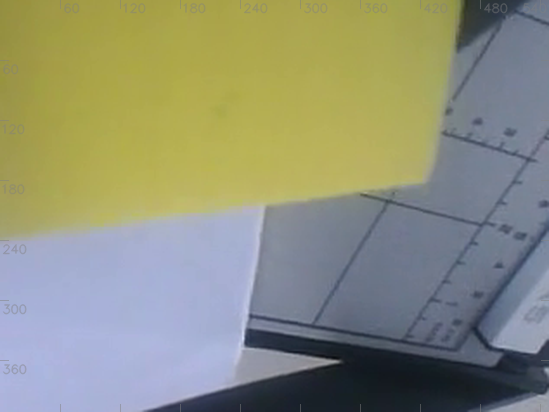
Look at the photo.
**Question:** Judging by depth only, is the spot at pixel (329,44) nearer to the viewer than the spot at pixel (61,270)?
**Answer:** yes

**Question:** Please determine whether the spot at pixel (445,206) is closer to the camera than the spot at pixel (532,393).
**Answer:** yes

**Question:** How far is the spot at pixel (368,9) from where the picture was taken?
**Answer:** 10.6 centimeters

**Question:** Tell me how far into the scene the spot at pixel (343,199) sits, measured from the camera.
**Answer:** 20.4 centimeters

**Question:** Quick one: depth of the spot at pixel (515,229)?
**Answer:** 23.1 centimeters

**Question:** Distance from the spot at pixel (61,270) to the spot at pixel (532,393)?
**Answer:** 16.3 centimeters

